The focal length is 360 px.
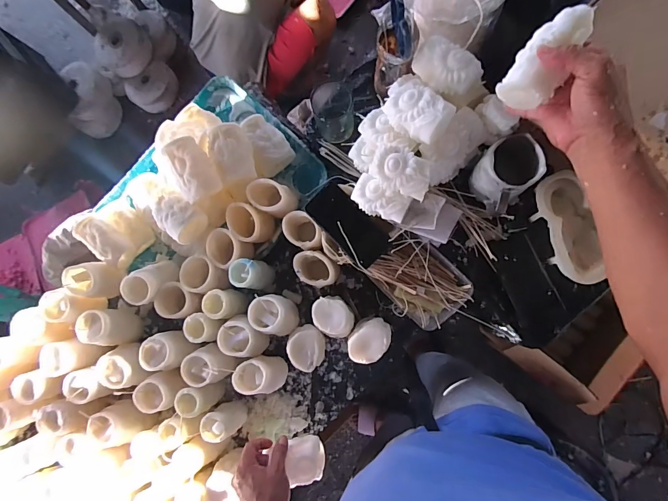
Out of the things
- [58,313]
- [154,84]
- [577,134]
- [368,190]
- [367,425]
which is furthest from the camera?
[154,84]

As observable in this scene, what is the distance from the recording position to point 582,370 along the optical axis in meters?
1.148

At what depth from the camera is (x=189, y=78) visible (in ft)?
5.251

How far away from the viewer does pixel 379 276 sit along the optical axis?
0.624 metres

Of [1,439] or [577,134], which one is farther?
[1,439]

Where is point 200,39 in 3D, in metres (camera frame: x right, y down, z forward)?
(-0.449, -0.707, 1.240)

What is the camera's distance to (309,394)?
688 mm

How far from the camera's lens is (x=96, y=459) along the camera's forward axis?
62.9cm

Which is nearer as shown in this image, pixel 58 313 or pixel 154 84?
pixel 58 313

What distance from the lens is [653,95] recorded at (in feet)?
1.547

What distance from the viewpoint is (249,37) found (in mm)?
1154

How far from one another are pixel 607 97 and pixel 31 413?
3.180 feet

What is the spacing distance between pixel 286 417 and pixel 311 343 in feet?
0.602

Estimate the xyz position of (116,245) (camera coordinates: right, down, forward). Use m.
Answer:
(-0.413, -0.007, 0.685)

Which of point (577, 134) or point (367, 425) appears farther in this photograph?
point (367, 425)

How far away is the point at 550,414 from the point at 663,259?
115.7 cm

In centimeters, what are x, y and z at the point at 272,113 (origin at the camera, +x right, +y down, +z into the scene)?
(-12.5, -27.8, 74.5)

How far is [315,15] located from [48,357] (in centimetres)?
111.2

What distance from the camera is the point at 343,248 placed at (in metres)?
0.613

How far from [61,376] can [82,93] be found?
1.261 metres

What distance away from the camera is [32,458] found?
631 mm

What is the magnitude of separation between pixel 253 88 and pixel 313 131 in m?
0.219

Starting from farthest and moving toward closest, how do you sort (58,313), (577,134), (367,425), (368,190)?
(367,425), (58,313), (368,190), (577,134)
